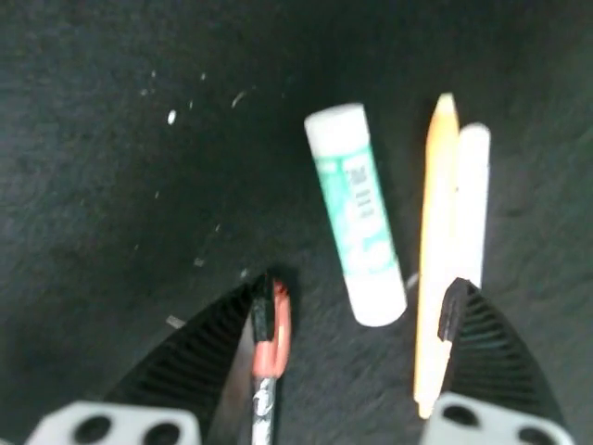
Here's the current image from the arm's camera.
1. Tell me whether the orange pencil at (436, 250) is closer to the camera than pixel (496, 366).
no
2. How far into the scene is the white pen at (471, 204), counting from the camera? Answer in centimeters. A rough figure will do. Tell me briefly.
The camera sees the white pen at (471, 204) at a depth of 18 centimeters.
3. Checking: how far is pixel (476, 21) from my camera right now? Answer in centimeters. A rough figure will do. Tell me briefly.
Pixel (476, 21) has a depth from the camera of 16 centimeters.
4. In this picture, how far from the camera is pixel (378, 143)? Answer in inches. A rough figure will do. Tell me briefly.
The distance from the camera to pixel (378, 143) is 7 inches.
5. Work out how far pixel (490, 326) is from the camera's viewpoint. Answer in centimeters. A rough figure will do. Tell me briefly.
Pixel (490, 326) appears at a camera distance of 10 centimeters.
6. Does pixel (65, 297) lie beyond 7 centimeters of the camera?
yes
